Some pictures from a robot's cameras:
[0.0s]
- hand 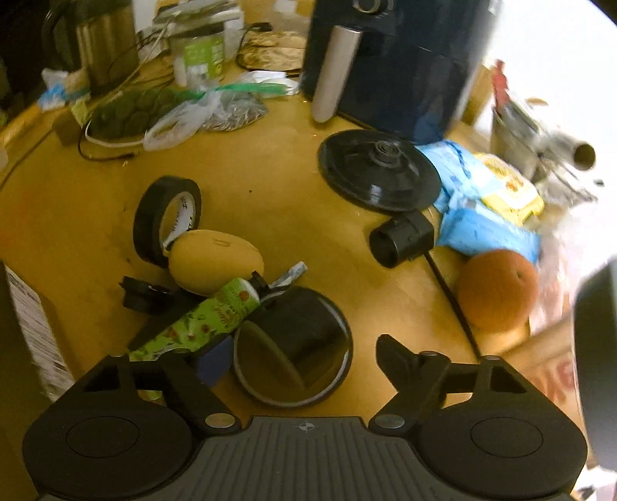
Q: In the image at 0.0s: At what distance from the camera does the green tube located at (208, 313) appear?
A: 17.3 centimetres
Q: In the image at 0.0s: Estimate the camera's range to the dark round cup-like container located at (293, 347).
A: 15.7 centimetres
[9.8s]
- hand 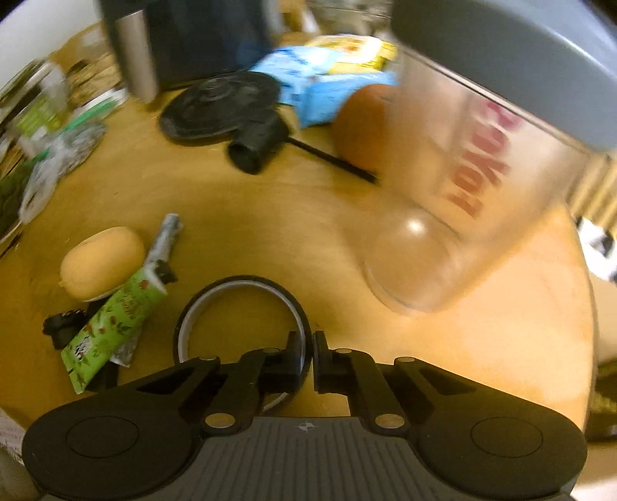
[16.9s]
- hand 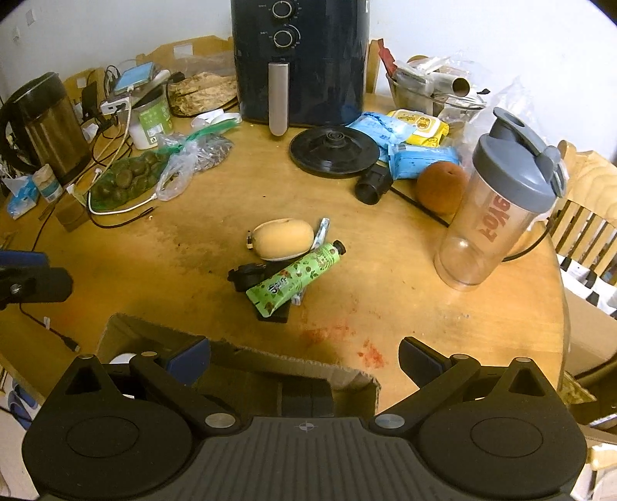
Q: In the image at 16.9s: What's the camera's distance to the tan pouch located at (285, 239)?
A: 31.0 centimetres
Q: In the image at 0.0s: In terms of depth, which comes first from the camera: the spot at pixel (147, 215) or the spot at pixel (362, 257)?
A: the spot at pixel (147, 215)
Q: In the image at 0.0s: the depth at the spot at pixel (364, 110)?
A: 35.4 centimetres
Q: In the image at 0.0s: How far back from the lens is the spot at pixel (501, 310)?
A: 19.7 centimetres
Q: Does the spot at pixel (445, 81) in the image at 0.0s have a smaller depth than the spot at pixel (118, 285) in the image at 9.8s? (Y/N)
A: N
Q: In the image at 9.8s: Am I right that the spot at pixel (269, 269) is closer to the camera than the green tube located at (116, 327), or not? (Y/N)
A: N
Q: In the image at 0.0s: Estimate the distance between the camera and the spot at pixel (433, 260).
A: 26.8 centimetres
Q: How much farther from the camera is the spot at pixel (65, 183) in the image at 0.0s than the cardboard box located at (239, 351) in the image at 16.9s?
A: 6.0 centimetres
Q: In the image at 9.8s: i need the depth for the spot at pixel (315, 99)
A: 25.2 centimetres
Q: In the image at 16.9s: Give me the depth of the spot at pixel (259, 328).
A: 29.7 centimetres
